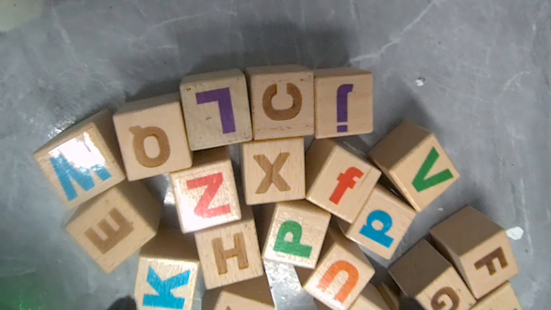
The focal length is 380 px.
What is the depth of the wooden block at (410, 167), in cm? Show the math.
Real size ≈ 3.0 cm
Edge pixels: (393, 183), (439, 143)
Apparent size = √((439 − 393)² + (183 − 143)²) = 61 px
Depth = focal length × real size / apparent size = 380 × 3.0 / 61 = 18.7 cm
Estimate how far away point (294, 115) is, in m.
0.176
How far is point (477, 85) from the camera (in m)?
0.221
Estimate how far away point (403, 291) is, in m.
0.215
